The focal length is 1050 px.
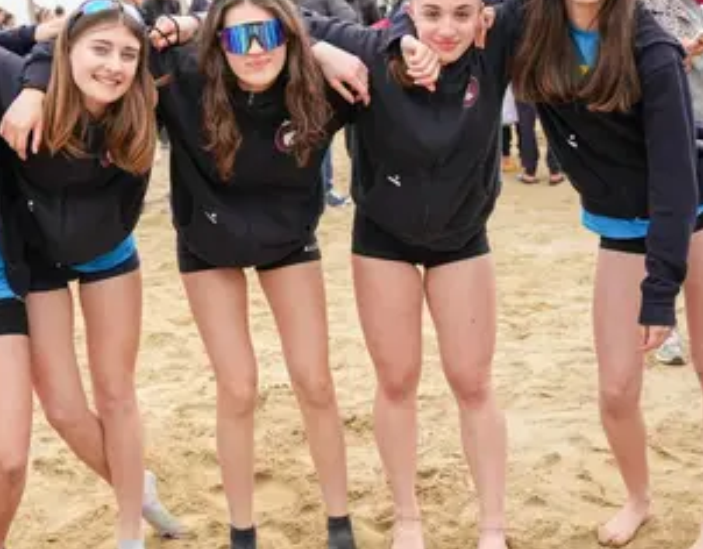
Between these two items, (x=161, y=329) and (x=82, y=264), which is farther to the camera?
(x=161, y=329)

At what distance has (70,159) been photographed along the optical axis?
2.76m

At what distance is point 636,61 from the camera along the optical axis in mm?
2832

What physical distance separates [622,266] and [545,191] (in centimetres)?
581

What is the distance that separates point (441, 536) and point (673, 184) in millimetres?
1404

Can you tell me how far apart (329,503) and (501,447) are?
0.56 meters

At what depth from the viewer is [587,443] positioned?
4.08 metres

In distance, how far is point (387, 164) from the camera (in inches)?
114

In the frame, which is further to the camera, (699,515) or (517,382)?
(517,382)

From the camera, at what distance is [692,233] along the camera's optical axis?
9.78 feet

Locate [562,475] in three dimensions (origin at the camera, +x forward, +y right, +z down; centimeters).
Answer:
(385, 74, 71)

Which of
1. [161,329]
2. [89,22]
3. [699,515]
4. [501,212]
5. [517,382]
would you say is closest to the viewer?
[89,22]

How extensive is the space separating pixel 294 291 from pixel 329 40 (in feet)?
2.41

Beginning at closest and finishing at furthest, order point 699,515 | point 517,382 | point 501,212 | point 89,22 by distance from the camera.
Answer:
point 89,22 < point 699,515 < point 517,382 < point 501,212

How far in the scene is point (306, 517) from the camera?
12.1 feet

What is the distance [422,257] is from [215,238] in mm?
601

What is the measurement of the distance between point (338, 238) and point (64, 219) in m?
4.81

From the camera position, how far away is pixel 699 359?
10.4 feet

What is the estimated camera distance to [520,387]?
4.65 m

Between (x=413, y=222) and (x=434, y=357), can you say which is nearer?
(x=413, y=222)

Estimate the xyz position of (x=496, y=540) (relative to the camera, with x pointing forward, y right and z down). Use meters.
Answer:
(3.29, 0.44, 0.80)

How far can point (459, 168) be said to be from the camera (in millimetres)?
2857

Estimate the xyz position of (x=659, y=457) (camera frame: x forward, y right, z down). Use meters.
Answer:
(3.93, 1.11, 0.65)
